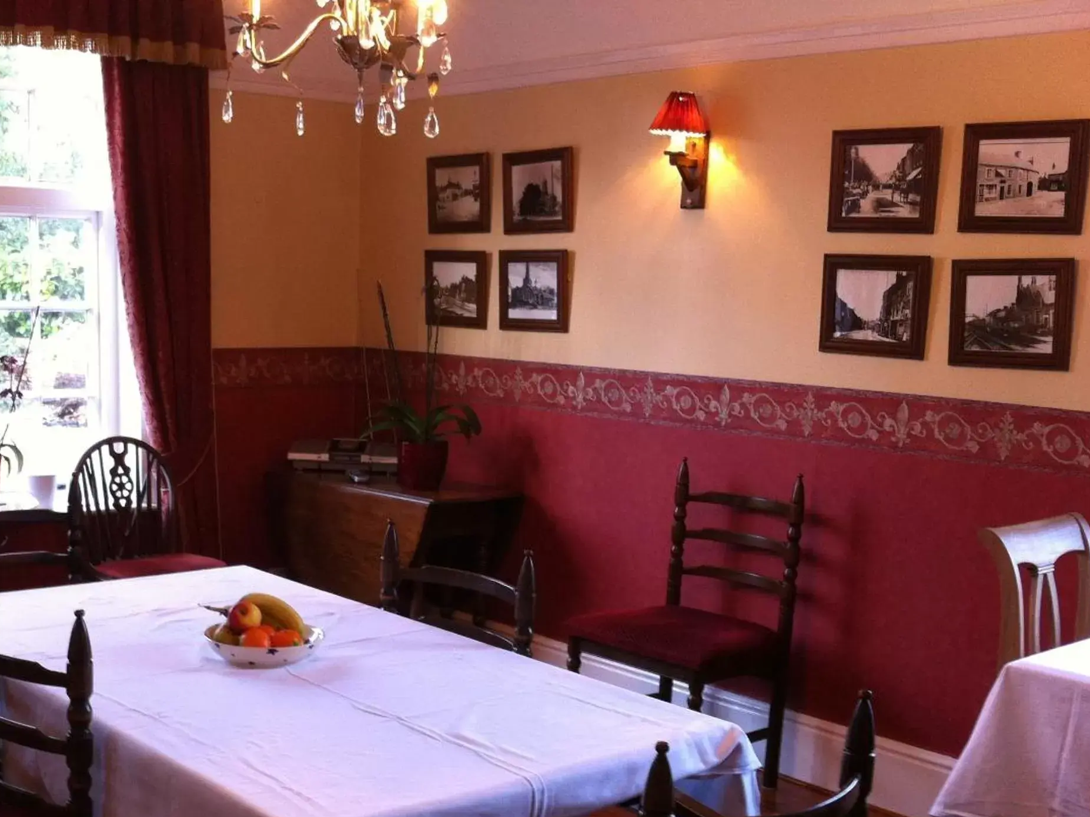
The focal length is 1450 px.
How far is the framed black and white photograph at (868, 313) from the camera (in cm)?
399.2
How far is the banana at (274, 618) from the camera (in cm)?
288.5
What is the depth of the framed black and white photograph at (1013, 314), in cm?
369.3
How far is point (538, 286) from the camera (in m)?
5.00
